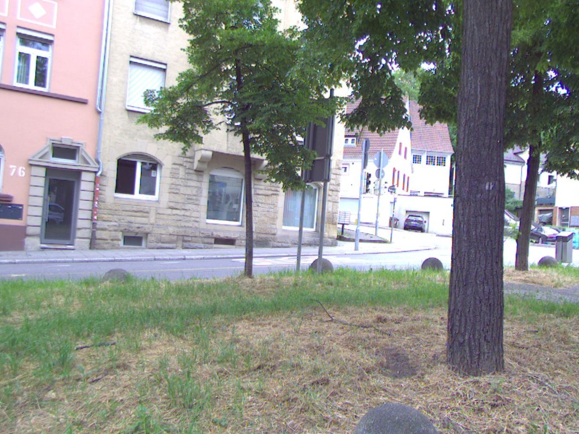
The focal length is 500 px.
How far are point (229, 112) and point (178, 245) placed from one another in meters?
10.5

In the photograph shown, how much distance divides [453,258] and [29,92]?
1561cm

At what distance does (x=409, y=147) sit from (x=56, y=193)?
5363 cm

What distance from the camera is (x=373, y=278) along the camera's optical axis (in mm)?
9027

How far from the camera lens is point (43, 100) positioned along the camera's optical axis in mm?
15886

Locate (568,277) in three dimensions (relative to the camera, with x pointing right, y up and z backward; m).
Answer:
(6.27, -1.30, -11.26)

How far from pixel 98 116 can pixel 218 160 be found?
4494 mm

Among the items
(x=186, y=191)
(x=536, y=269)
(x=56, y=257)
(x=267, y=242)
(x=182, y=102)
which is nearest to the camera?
(x=182, y=102)

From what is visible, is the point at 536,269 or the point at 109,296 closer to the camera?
the point at 109,296

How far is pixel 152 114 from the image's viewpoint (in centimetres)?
806

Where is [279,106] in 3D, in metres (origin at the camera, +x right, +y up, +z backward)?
(-0.14, 1.52, -7.14)

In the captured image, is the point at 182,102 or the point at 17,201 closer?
the point at 182,102

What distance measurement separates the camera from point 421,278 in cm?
861

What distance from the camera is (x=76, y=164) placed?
16.3 metres

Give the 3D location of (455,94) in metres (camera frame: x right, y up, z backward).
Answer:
(1.39, 0.99, -4.20)

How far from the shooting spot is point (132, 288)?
21.1 feet

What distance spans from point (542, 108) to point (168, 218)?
40.5 ft

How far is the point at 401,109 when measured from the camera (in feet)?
19.5

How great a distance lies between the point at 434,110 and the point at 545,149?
18.7 feet

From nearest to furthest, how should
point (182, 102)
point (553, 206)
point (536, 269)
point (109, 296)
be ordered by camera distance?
point (109, 296)
point (182, 102)
point (536, 269)
point (553, 206)

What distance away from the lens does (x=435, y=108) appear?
6.19m

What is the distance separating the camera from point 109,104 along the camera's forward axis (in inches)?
666

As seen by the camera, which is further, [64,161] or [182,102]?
[64,161]
